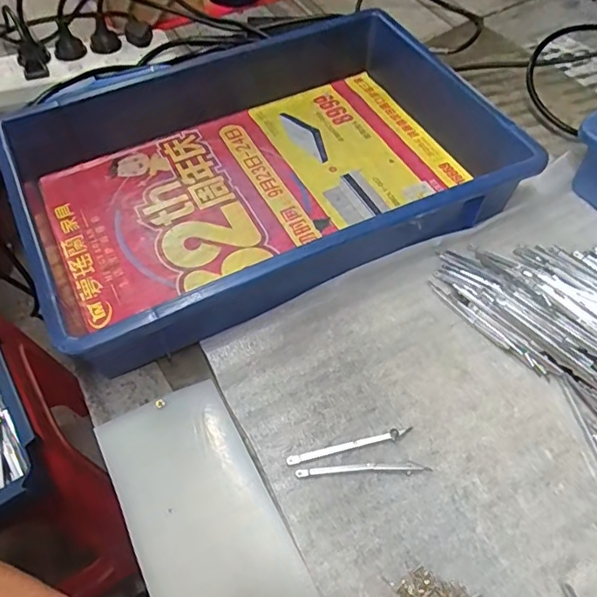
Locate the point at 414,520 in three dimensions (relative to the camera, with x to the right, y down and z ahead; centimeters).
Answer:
(7.9, 15.2, 35.4)

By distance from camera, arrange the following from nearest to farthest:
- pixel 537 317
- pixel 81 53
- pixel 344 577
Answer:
pixel 344 577
pixel 537 317
pixel 81 53

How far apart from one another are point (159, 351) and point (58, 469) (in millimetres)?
262

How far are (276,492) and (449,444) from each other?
13.2cm

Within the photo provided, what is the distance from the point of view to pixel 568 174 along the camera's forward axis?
0.514 m

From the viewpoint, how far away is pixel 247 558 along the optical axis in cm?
32.5

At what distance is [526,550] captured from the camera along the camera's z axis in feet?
1.125

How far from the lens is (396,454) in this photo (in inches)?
14.95

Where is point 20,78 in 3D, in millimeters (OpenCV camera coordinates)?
(-294, -232, 559)

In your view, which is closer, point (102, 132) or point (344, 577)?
point (344, 577)

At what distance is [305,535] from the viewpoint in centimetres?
34.6

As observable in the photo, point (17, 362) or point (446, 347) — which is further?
point (17, 362)

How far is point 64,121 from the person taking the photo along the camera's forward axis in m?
0.500

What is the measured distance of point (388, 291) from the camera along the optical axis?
18.20 inches

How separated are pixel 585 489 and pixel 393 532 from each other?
5.53 inches

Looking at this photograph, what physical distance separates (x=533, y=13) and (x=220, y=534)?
725 millimetres

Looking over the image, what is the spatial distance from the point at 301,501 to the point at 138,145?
1.300 ft

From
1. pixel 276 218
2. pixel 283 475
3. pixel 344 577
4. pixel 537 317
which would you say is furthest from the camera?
pixel 276 218

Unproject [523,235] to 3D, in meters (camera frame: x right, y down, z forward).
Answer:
(0.210, -0.058, 0.493)

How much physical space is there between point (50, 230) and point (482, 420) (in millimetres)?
423

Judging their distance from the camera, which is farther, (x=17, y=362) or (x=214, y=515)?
(x=17, y=362)

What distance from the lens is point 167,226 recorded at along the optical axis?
49.8 centimetres

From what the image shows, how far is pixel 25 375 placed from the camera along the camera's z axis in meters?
0.631
